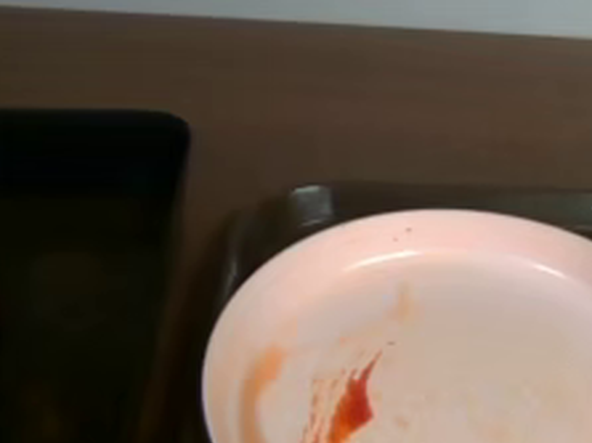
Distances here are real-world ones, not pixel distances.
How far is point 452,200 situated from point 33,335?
19.7 cm

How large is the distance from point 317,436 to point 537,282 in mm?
120

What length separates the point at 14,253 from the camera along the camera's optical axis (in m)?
0.39

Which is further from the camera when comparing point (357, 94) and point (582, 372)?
point (357, 94)

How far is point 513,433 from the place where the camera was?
0.30 metres

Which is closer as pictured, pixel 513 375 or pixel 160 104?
pixel 513 375

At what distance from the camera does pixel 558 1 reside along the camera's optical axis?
57.3cm

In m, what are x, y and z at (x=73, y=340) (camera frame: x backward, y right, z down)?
(-0.344, -0.084, 0.045)

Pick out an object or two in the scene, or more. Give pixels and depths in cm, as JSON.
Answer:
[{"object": "pinkish plate", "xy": [476, 401], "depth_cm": 31.1}]

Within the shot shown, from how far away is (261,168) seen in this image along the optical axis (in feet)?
1.47

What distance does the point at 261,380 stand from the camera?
321mm

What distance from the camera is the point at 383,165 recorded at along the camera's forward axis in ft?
1.47

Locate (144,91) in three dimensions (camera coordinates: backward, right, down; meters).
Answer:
(-0.516, -0.087, -0.077)

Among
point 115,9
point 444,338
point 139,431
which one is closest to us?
point 139,431

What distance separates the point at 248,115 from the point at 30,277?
0.545ft

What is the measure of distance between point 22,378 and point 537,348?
0.19m

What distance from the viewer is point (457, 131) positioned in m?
0.48

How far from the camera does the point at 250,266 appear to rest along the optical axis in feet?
1.23
